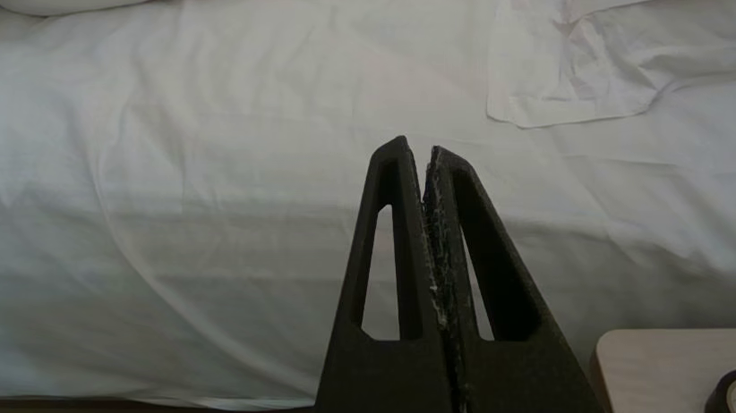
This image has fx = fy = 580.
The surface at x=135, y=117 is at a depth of 17.4 in.
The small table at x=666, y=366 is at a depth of 14.0 in.
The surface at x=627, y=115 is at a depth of 16.2 in.
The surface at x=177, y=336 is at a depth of 18.0 in.
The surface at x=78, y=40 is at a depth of 20.1 in.
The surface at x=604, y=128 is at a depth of 16.2 in.
